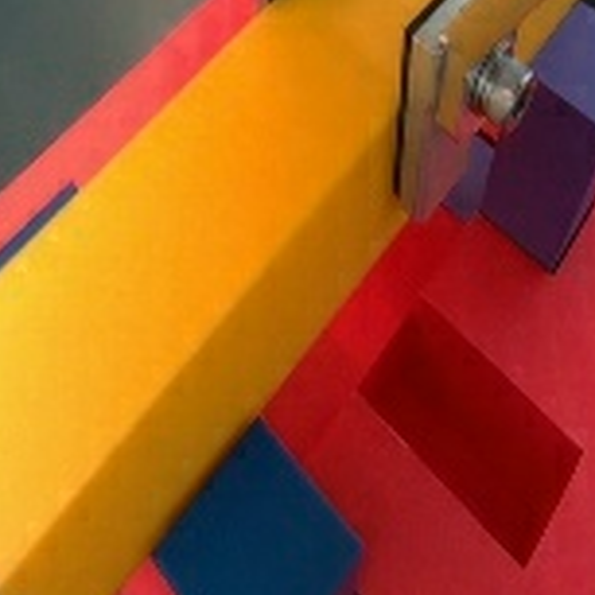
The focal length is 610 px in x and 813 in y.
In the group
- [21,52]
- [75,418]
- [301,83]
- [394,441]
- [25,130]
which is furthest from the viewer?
[21,52]

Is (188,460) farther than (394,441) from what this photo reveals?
No

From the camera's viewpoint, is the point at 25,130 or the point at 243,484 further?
the point at 25,130

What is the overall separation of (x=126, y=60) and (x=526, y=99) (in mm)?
264

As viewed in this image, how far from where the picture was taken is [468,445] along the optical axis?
0.225 metres

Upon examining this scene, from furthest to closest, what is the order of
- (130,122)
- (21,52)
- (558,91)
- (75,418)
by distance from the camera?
(21,52) > (130,122) > (558,91) > (75,418)

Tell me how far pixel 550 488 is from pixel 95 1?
29.7 centimetres

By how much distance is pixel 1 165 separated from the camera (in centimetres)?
29.9

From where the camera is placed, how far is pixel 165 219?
0.112 meters

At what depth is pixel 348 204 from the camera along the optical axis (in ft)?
0.393

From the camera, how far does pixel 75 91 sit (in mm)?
315

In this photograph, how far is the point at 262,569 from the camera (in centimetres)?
12.1

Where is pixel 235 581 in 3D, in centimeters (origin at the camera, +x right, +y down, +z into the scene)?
(-1.2, 4.1, 12.1)

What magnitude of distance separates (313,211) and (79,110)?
0.776 ft

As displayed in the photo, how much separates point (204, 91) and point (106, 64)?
0.222 metres

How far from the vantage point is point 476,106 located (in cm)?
10.7

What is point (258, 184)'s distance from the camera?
0.113 metres

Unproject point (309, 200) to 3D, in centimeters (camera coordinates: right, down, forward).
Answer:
(0.2, -1.3, 11.1)

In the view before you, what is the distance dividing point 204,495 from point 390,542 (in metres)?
0.069

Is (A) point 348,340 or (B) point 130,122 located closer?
(A) point 348,340

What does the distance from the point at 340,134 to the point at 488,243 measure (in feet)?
0.359

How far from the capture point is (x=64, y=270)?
0.361 ft

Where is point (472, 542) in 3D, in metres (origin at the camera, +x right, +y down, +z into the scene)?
(0.050, 0.052, 0.173)
